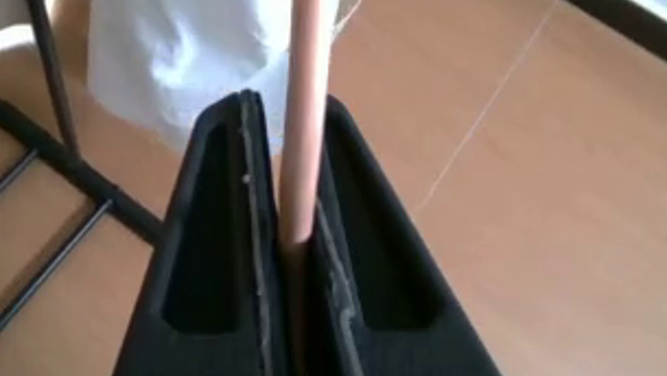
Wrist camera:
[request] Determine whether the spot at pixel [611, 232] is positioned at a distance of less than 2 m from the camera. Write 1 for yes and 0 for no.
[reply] 1
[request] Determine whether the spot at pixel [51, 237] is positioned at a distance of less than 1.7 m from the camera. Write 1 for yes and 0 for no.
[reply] 1
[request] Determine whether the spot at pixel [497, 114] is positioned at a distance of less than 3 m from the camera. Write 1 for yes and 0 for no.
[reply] 1
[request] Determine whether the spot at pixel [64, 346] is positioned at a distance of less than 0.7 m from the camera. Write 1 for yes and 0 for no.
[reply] 0
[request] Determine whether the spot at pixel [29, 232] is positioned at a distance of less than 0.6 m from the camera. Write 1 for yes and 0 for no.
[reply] 0
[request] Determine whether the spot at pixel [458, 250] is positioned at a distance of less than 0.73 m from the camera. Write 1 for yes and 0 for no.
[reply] 0
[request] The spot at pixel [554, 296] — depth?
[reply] around 1.30 m
